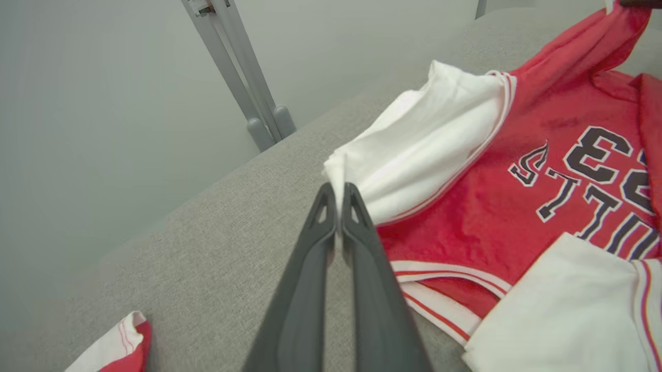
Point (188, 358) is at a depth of 19 centimetres.
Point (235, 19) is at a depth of 46 centimetres.
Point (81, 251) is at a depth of 51 centimetres.
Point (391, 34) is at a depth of 72 centimetres.
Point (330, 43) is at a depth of 61 centimetres.
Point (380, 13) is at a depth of 65 centimetres.
